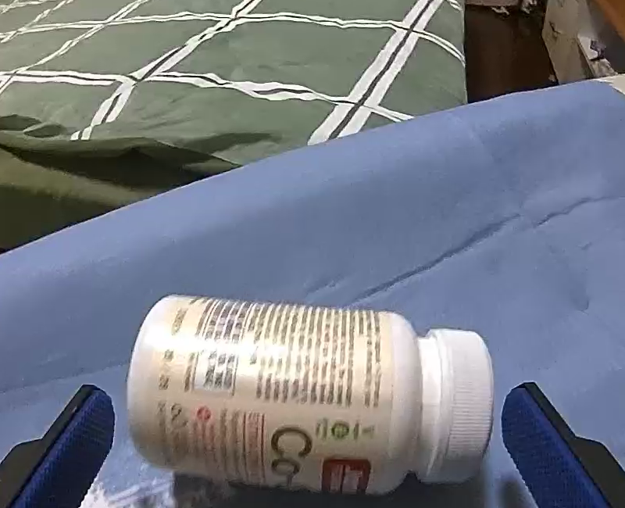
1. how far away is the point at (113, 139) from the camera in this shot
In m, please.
roughly 0.570 metres
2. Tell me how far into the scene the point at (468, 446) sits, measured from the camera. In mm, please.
roughly 95 millimetres
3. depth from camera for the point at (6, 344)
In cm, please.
roughly 13.8 centimetres
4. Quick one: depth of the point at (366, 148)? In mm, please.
roughly 181 millimetres
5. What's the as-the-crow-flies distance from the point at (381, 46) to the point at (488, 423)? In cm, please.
roughly 68.7 centimetres
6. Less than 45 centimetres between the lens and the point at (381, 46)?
no
